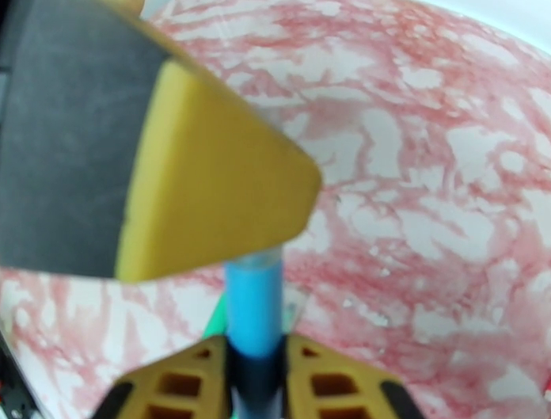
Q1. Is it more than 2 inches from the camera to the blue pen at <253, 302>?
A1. Yes

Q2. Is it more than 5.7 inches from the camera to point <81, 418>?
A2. Yes

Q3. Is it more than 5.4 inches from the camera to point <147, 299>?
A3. Yes

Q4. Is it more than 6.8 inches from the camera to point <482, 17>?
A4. Yes

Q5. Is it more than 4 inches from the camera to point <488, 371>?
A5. Yes

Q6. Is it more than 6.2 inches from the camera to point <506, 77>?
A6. Yes

